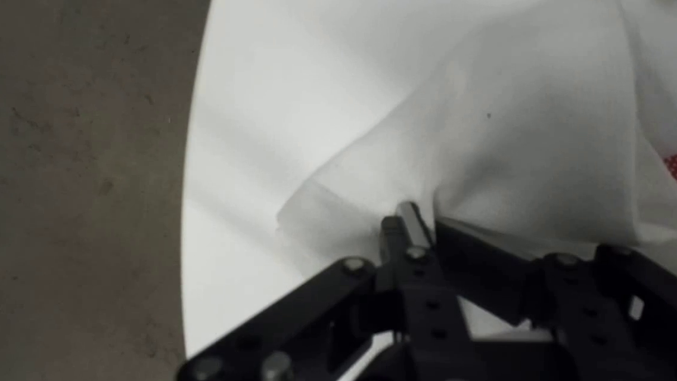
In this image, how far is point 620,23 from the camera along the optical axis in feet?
0.463

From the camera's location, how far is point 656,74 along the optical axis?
14.3 centimetres

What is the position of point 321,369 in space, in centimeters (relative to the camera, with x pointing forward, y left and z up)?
(10.7, 0.4, -4.3)

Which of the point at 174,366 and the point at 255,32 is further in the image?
the point at 174,366

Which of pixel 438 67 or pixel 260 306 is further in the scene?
pixel 260 306

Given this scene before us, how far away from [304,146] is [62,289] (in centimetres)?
127.9

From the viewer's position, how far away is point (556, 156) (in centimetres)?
15.1

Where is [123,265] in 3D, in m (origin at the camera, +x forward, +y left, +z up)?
(1.128, 0.553, -0.191)

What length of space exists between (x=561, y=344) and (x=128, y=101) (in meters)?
1.132

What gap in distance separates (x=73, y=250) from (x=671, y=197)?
4.293 ft

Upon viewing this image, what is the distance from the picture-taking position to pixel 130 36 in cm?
102.0

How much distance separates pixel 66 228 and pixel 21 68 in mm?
422

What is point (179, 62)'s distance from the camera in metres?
0.999

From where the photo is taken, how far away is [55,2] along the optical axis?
105.3 centimetres

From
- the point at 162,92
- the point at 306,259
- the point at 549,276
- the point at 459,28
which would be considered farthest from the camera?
the point at 162,92

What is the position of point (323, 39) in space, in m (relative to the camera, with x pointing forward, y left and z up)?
(0.171, 0.006, 0.059)

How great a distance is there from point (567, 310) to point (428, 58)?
0.103 m

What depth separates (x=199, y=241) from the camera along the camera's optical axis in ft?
0.656

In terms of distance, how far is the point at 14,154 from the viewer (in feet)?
3.790

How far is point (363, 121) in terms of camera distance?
0.173 meters

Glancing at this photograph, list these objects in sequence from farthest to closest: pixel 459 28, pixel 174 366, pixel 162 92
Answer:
pixel 174 366 > pixel 162 92 > pixel 459 28

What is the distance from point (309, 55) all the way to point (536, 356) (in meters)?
0.132

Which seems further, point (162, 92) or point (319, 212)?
point (162, 92)
